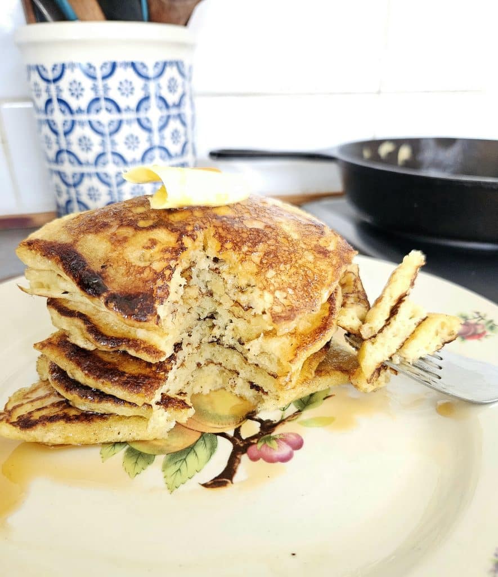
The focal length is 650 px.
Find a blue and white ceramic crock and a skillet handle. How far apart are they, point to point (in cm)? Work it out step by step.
Blue and white ceramic crock: at (109, 105), depth ≈ 50.7 cm
Skillet handle: at (268, 154), depth ≈ 60.0 cm
Difference across the image ≈ 12.9 cm
Depth difference = 60.0 - 50.7 = 9.3 cm
Straight-line distance = √(difference across the image² + depth difference²) = √(12.9² + 9.3²) = 15.9 cm
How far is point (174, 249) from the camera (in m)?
0.384
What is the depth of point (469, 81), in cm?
70.1
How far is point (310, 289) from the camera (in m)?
0.386
